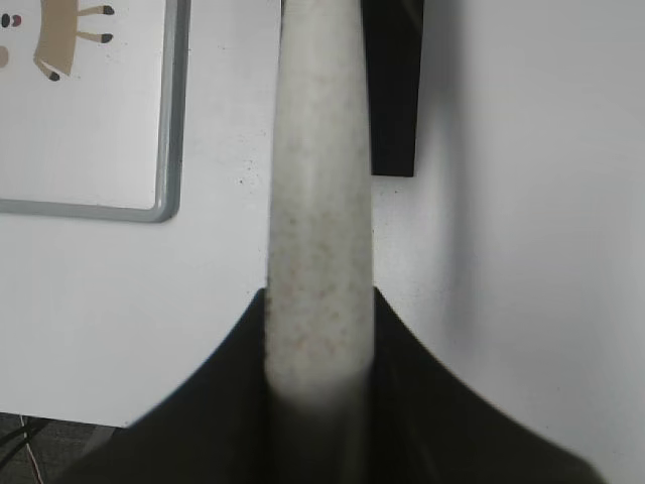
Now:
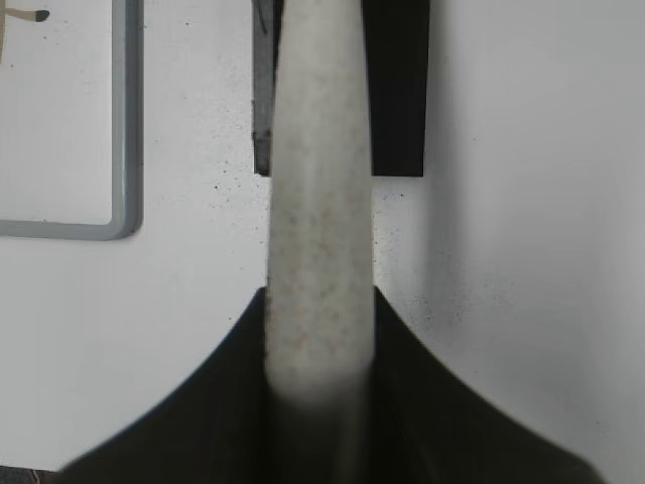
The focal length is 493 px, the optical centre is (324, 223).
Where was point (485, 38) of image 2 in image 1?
[466, 67]
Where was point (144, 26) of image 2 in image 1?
[189, 49]
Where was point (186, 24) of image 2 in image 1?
[224, 49]
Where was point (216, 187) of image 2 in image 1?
[241, 181]
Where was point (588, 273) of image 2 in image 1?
[549, 262]
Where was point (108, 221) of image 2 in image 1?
[151, 206]
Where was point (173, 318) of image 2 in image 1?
[200, 291]
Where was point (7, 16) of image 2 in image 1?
[77, 38]
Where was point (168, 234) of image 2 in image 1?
[200, 220]
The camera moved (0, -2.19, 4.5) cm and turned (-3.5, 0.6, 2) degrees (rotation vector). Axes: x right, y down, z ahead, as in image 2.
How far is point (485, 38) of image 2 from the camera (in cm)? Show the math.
Match in image 1: (466, 67)
Lens distortion: small
With the camera's turn undone = (466, 67) rotated by (3.5, -0.6, -2) degrees = (457, 29)
Disparity in x = 457 - 485 = -28 px
Pixels from centre = 457 - 324 = 133 px
Depth = (focal length * move right - pixels from centre * move ahead) / disparity = (493 * 0 - 133 * 4.5) / (-28) = (0 - 598.5) / (-28) = -598.5 / (-28) = 21.4 cm
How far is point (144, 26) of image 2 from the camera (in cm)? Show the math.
Match in image 1: (189, 49)
Lens distortion: small
With the camera's turn undone = (189, 49) rotated by (3.5, -0.6, -2) degrees = (173, 19)
Disparity in x = 173 - 144 = 29 px
Pixels from centre = 173 - 324 = -151 px
Depth = (focal length * move right - pixels from centre * move ahead) / disparity = (493 * 0 - (-151) * 4.5) / 29 = (0 - (-679.5)) / 29 = 679.5 / 29 = 23.4 cm
